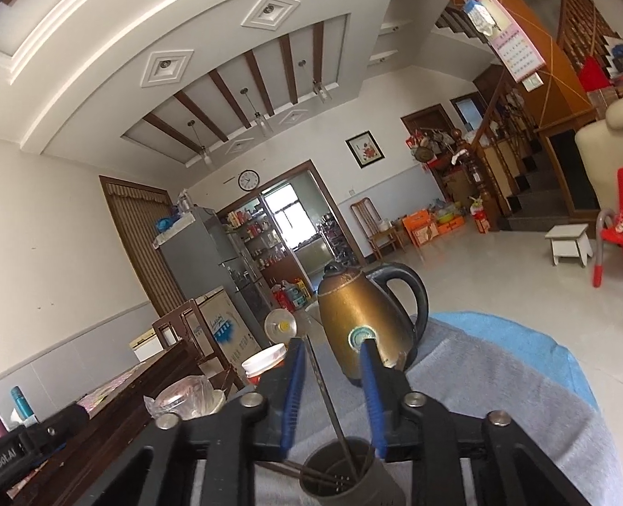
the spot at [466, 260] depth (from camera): 243 cm.
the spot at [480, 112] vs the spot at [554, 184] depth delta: 260 cm.
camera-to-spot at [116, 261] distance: 215 cm.
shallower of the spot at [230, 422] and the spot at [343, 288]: The spot at [230, 422].
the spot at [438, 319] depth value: 57 cm.
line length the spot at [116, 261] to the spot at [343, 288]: 248 cm.
